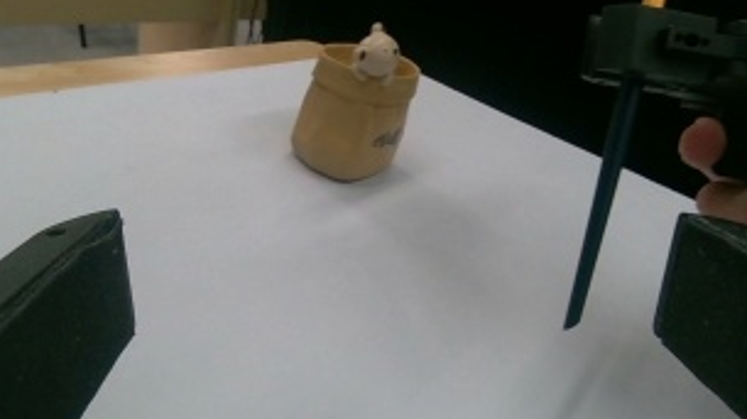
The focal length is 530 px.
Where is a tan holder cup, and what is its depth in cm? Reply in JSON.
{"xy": [351, 123], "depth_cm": 35.5}
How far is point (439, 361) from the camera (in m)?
0.255
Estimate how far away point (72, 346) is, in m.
0.074
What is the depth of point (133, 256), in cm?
26.8
